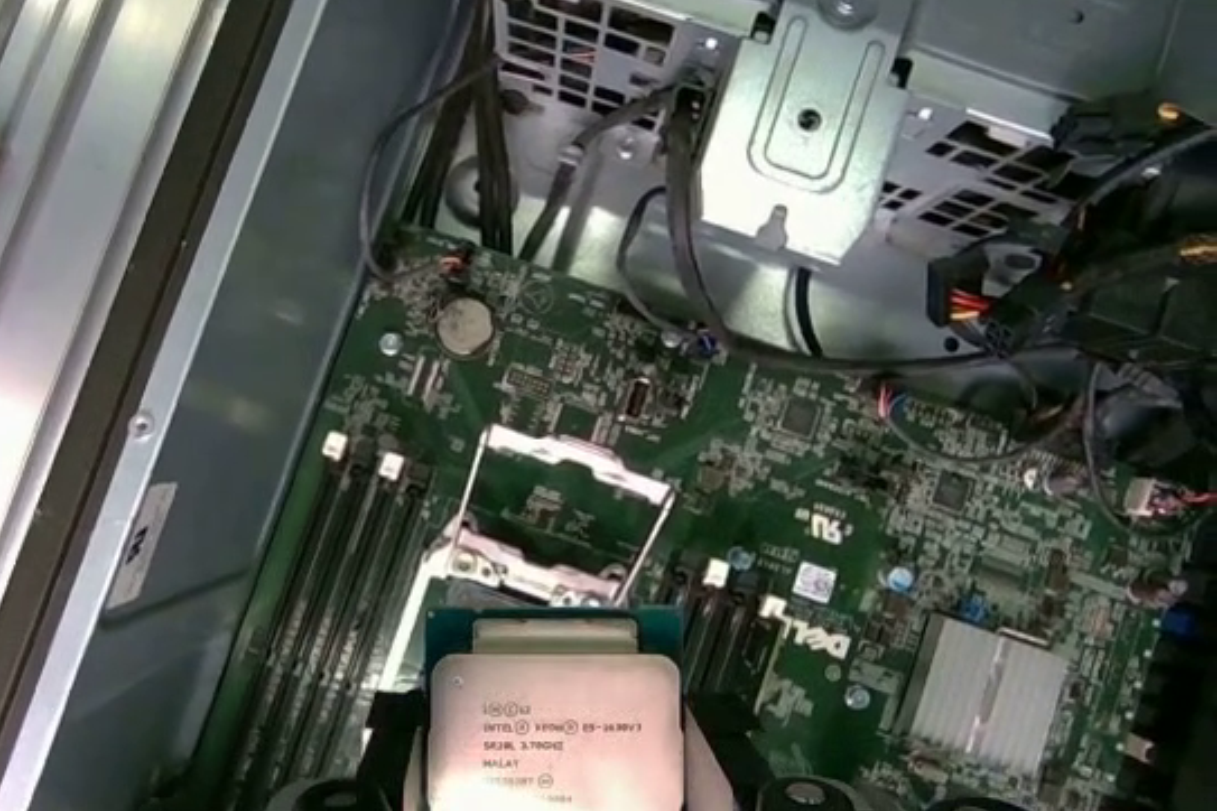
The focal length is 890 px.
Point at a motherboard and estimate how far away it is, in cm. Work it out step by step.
Location: (935, 630)
Endpoints: (285, 506), (1125, 761)
Size in the image = √((1125 - 285)² + (761 - 506)²) = 878 px
True size ≈ 30.4 cm
Distance = focal length × true size / size in the image = 890 × 30.4 / 878 = 30.8 cm
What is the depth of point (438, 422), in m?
0.318
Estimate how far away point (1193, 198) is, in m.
0.234
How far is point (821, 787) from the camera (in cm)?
10.7
